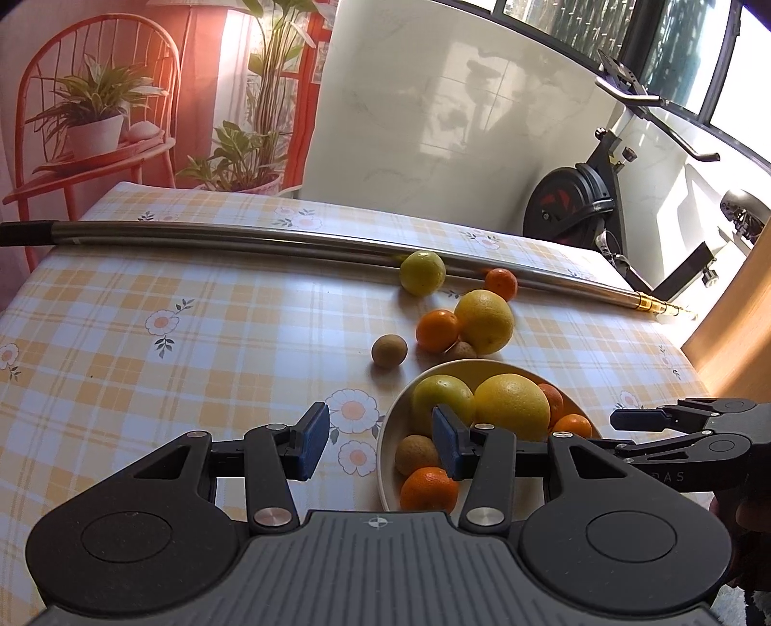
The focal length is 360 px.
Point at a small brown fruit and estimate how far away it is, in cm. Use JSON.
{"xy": [389, 350], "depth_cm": 28.6}
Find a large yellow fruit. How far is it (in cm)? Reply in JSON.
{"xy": [485, 318], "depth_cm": 30.5}
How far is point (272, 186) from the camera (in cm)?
108.0
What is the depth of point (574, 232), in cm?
115.9
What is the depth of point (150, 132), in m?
0.640
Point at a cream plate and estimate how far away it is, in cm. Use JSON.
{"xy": [472, 370], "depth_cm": 28.5}
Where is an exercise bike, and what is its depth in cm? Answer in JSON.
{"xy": [574, 207], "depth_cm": 116.2}
